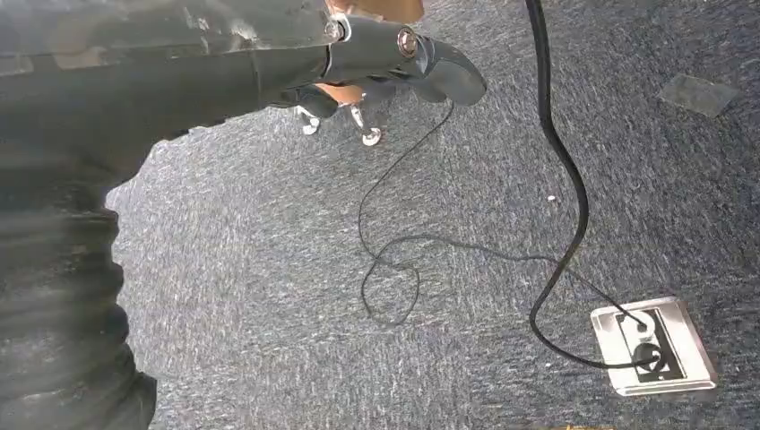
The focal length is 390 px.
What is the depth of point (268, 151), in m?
1.090
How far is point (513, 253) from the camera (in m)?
0.657
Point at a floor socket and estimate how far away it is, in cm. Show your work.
Location: (682, 372)
Opposite edges: (646, 301), (661, 392)
Apparent size = sqrt((661 - 646)^2 + (392 - 301)^2) = 92 px
True size: about 11.7 cm
Distance from the camera = focal length * true size / apparent size = 390 * 11.7 / 92 = 49.6 cm
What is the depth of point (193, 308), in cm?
98.0
